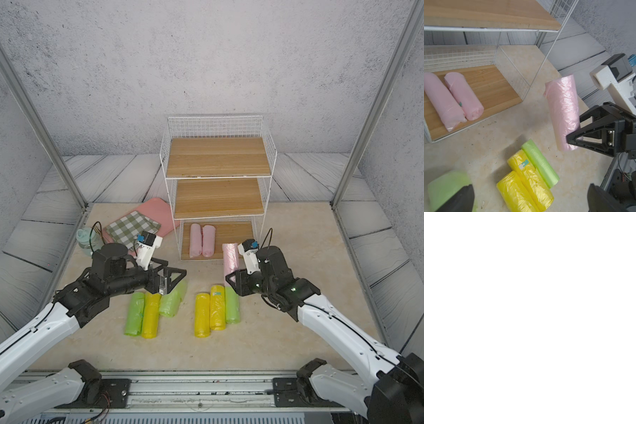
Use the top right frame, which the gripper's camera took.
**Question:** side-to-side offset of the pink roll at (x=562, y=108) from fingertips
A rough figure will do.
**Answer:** Right by 6 cm.

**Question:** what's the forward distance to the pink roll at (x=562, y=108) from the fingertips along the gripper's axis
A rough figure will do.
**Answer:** 14 cm.

